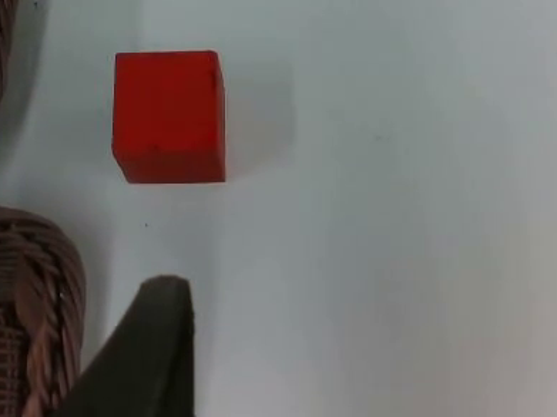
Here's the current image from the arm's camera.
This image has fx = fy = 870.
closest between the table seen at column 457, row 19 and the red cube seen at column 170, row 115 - the red cube
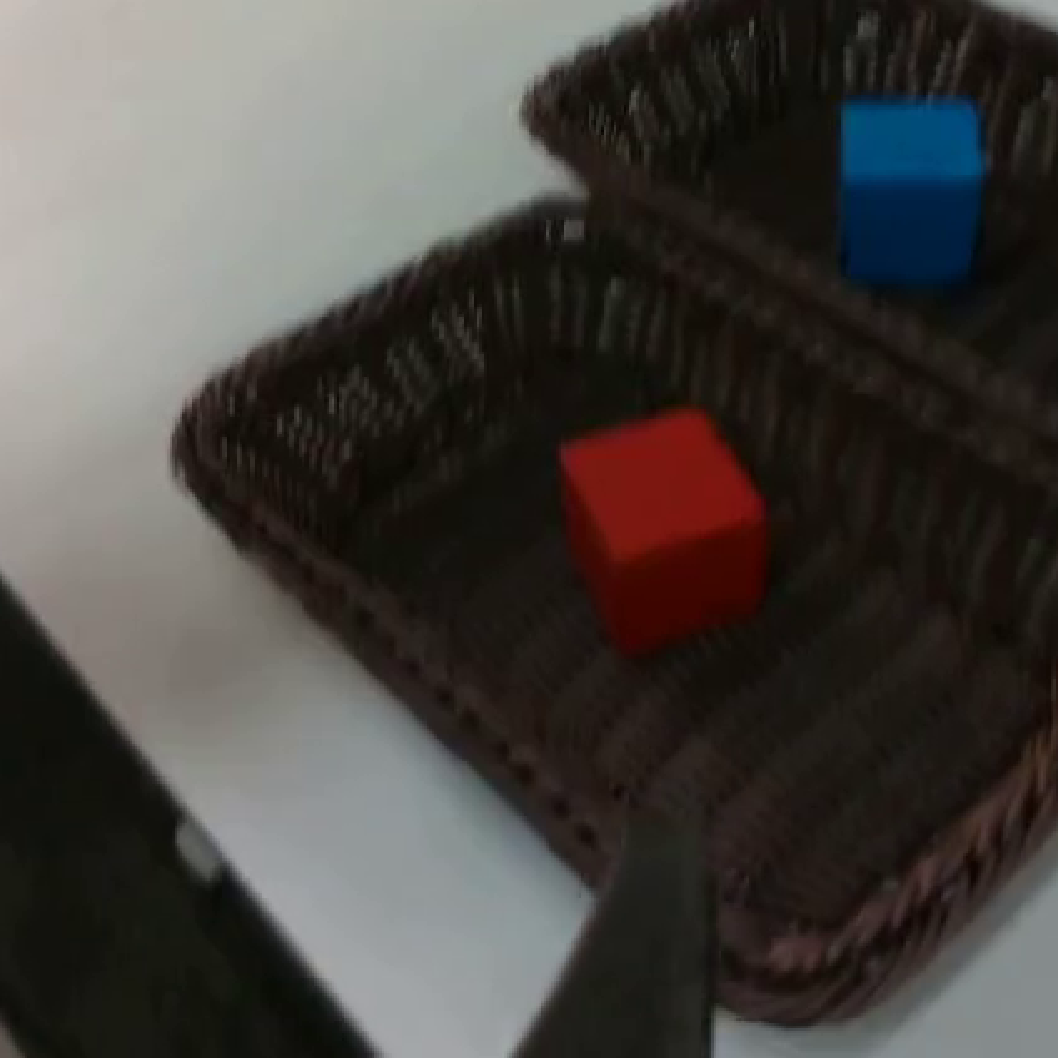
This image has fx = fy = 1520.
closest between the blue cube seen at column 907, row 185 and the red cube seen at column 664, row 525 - the red cube
